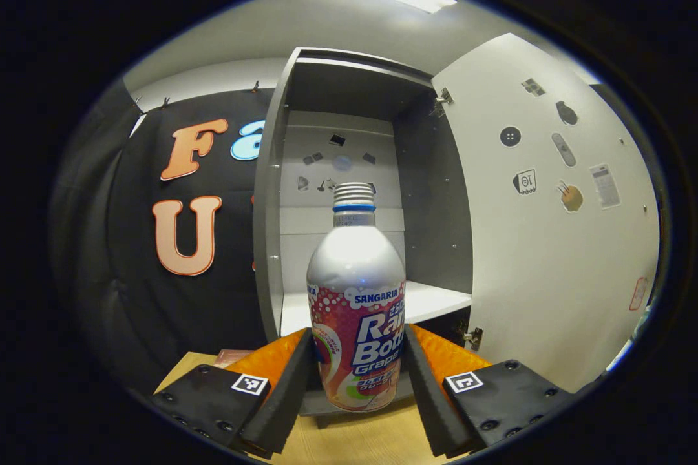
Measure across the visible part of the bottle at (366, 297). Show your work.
Physical size ≈ 5.2 cm
Opposite edges: (308, 297), (404, 297)
Apparent size = 404 − 308 = 96 px
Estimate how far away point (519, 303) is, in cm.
22.9
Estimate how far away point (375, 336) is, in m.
0.098
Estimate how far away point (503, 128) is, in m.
0.232
